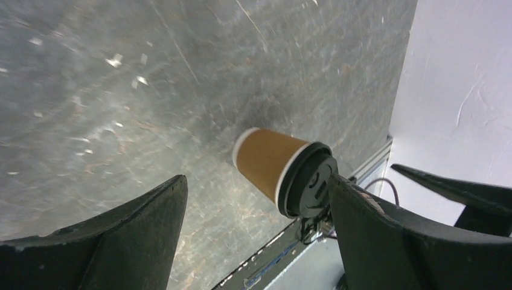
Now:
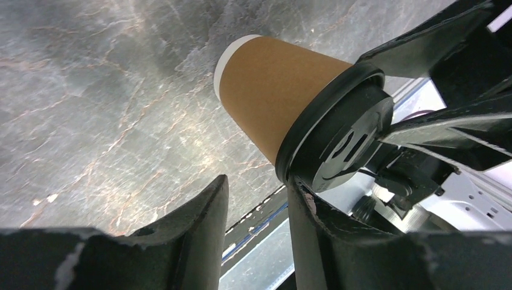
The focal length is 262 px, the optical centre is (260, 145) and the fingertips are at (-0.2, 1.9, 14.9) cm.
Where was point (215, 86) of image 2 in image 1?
[234, 152]
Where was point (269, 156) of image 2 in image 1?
[270, 192]
